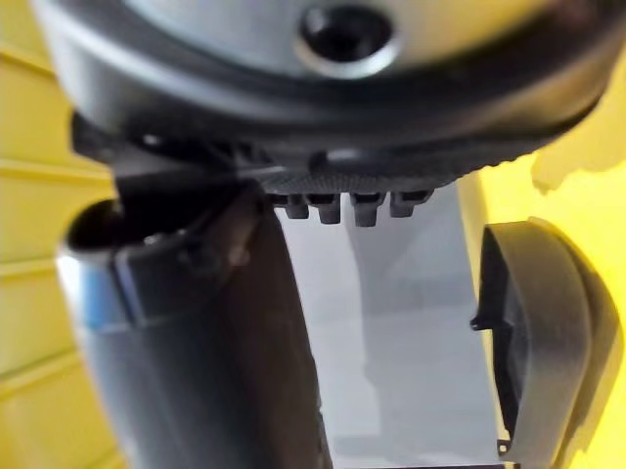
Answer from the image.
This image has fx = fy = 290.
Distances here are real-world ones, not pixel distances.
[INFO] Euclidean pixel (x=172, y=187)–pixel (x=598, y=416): 24.8cm.
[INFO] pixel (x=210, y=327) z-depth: 5.1cm.
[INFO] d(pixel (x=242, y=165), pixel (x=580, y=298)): 18.0cm.
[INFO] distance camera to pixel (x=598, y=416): 16.7cm.
